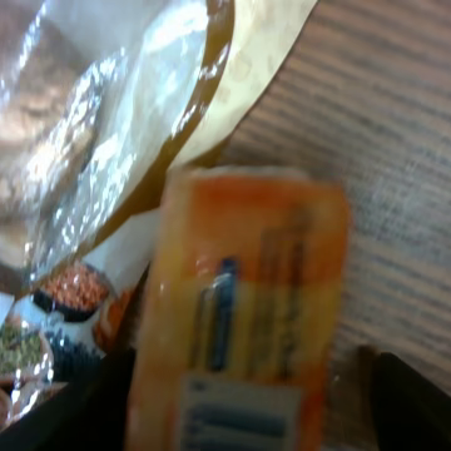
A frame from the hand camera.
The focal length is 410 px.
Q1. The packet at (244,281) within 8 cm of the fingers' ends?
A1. yep

